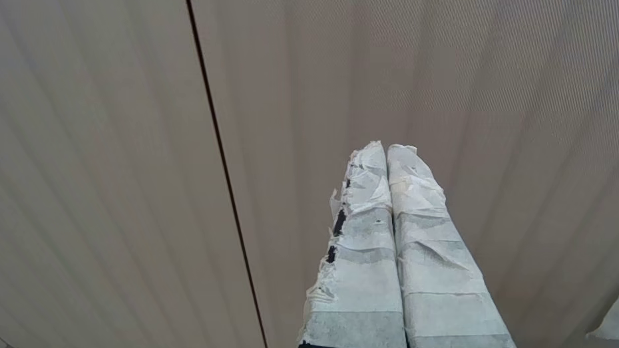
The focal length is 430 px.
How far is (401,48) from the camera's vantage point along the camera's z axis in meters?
0.29

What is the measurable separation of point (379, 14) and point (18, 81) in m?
0.27

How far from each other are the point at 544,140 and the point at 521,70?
0.07m

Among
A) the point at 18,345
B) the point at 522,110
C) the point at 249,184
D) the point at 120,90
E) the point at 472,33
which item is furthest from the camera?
the point at 18,345

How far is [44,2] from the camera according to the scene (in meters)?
0.30

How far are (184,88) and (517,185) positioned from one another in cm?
28.3

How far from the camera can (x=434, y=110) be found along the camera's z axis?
31.8 cm

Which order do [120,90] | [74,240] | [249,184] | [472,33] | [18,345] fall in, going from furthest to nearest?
[18,345] → [74,240] → [249,184] → [120,90] → [472,33]

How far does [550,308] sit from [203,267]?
40.9cm

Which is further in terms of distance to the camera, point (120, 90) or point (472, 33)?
point (120, 90)

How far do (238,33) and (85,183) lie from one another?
8.92 inches

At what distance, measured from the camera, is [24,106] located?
1.191 feet

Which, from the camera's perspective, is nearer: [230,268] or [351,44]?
[351,44]

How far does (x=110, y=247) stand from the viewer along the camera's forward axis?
1.602ft

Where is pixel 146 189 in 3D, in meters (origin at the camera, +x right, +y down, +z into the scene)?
(-0.149, 0.014, 0.414)

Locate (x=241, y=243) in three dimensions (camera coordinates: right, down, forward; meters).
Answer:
(-0.069, 0.072, 0.456)

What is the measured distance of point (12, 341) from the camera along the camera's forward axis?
696 millimetres

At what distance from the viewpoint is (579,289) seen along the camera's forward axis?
0.46 meters

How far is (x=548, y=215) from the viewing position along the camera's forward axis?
15.02 inches

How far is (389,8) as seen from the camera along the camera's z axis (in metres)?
0.27

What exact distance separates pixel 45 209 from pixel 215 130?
224 millimetres

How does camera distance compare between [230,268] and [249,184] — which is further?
[230,268]

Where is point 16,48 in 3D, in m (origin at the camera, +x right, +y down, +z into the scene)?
(-0.205, -0.088, 0.326)
